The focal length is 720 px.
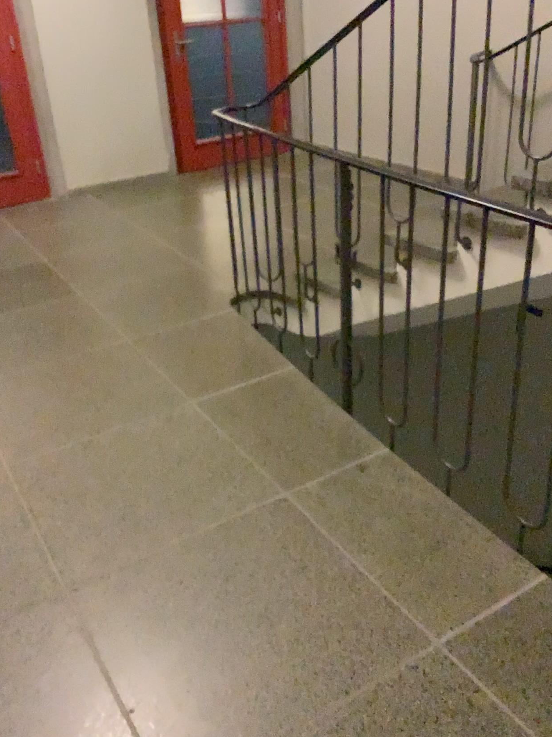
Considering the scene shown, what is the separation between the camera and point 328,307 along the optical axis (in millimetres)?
3159

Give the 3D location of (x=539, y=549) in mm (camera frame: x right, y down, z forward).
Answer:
(685, 469, 1881)

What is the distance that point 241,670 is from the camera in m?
1.67

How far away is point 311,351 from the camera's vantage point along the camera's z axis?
9.80ft

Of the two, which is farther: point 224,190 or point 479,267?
point 224,190

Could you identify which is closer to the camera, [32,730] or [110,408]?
[32,730]

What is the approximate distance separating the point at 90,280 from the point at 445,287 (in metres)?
2.03

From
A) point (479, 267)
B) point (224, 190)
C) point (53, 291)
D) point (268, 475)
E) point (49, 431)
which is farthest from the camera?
point (53, 291)

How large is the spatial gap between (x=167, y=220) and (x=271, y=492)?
304 centimetres

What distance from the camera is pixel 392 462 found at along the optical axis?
2.35m

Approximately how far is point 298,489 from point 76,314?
5.83ft

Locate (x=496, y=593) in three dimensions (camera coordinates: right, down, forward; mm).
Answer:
(559, 569, 1842)

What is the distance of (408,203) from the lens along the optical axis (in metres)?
2.22

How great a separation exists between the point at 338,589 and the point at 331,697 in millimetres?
316

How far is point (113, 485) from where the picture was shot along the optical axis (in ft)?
7.61

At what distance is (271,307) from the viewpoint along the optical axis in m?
3.39

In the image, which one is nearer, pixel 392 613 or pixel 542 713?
pixel 542 713

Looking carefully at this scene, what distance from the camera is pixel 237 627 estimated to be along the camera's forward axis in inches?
70.4

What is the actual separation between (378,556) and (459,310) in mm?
1093

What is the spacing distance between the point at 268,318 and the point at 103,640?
182cm

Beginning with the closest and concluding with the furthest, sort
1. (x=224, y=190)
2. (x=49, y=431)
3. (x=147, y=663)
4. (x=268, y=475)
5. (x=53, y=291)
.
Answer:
1. (x=147, y=663)
2. (x=268, y=475)
3. (x=49, y=431)
4. (x=224, y=190)
5. (x=53, y=291)

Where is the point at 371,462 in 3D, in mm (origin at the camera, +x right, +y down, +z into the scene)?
(313, 305, 2351)

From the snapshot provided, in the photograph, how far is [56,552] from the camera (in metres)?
2.05
